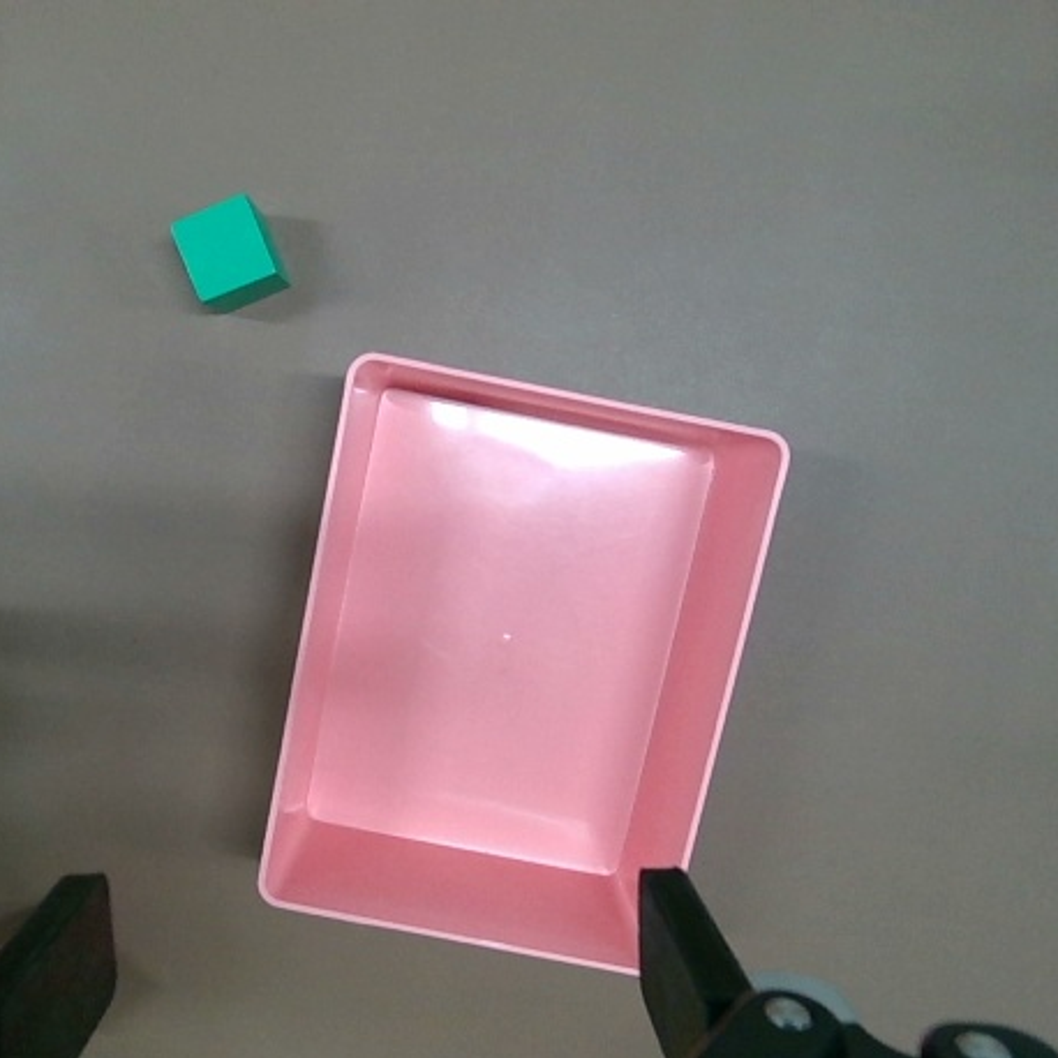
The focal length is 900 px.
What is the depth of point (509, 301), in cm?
56.4
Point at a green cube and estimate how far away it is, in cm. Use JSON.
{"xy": [232, 259], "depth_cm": 51.7}
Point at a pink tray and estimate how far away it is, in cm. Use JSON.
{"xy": [539, 555], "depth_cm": 58.5}
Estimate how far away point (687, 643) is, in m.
0.563
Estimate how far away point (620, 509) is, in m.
0.579
